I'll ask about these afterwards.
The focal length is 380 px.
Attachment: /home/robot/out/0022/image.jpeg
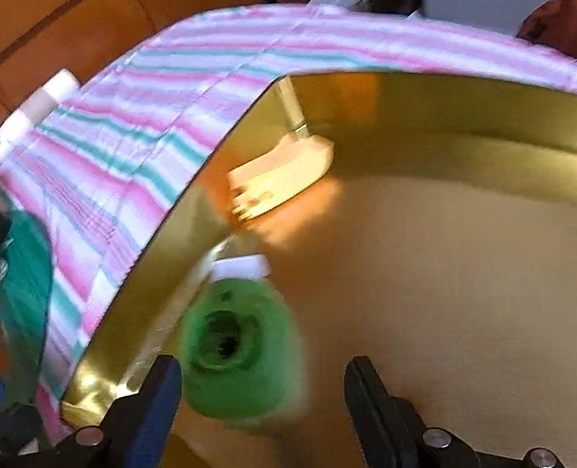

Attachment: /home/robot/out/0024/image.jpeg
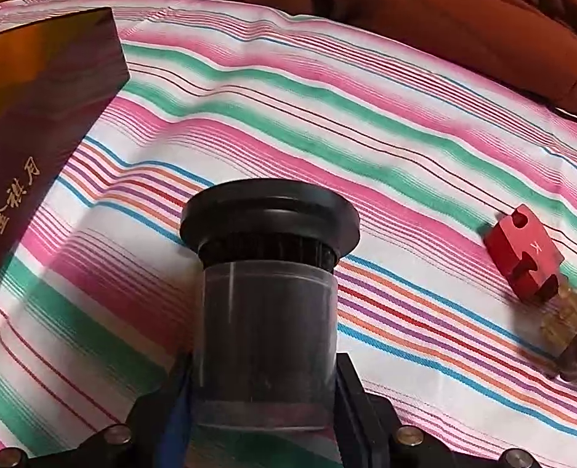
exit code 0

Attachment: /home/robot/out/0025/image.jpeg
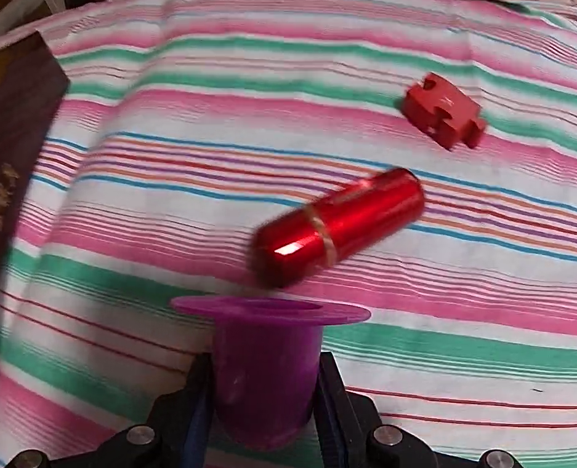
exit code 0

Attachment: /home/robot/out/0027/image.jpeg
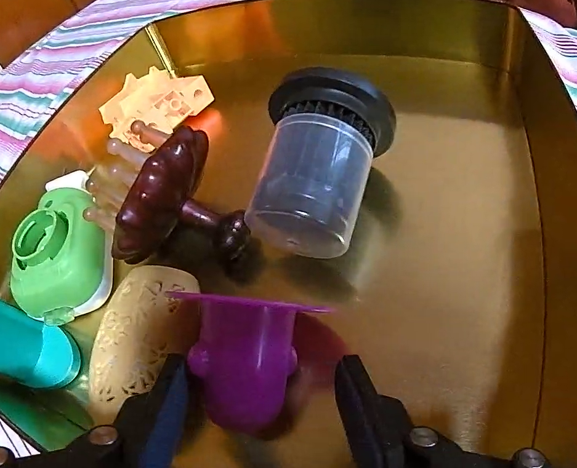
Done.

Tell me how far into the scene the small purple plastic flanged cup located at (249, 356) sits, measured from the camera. Approximately 4.1 inches.
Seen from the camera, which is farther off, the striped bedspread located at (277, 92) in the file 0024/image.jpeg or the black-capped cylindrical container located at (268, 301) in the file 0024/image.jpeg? The striped bedspread.
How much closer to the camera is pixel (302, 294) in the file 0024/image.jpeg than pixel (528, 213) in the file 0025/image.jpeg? 2.4 inches.
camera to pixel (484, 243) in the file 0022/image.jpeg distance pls Approximately 7.6 inches.
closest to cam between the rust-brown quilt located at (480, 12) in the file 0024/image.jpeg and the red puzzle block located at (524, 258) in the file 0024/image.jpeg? The red puzzle block.
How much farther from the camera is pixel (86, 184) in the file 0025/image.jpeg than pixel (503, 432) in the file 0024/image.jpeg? 2.4 inches.
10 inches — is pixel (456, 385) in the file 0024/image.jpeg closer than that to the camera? Yes.
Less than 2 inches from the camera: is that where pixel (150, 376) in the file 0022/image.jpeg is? No.
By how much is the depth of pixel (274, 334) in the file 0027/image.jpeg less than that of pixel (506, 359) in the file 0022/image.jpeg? 1.7 inches.
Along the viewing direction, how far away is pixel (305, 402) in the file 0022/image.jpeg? Approximately 6.6 inches.
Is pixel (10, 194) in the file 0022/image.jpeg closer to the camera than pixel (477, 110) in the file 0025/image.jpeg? No.
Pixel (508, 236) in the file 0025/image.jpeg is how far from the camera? Approximately 6.0 inches.
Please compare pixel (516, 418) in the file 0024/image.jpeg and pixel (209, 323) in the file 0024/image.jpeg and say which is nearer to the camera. Pixel (209, 323) in the file 0024/image.jpeg.
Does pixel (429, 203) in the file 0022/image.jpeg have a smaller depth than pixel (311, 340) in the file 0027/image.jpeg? No.
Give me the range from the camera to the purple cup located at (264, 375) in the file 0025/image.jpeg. Approximately 3.6 inches.
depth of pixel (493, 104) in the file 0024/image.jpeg Approximately 9.4 inches.
